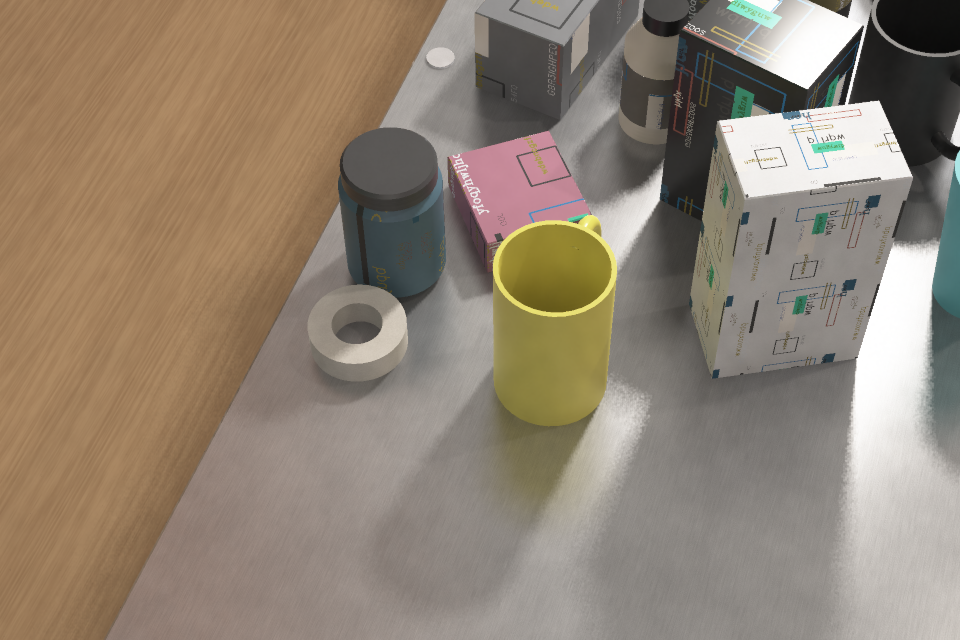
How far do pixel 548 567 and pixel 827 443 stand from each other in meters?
0.189

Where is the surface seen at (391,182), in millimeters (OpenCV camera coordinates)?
(-53, -82, 948)

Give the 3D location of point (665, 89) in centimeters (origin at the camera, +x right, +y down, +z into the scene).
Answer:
(12.4, -15.4, 105.8)

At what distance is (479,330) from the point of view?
100.5cm

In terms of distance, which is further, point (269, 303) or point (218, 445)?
point (269, 303)

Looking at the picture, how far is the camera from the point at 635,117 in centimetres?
108.7

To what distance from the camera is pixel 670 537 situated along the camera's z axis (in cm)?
91.4

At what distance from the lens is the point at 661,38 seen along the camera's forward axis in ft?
3.399

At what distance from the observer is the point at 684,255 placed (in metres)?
1.040

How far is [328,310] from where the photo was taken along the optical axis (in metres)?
0.992

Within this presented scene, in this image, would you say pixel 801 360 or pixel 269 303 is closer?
pixel 801 360

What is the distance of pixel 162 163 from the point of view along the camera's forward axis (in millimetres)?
2123

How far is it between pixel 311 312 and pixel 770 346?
28.4 centimetres

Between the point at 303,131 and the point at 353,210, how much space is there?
48.11 inches

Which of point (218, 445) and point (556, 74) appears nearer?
point (218, 445)

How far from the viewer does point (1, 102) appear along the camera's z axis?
7.205 feet

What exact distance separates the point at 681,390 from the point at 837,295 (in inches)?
4.45
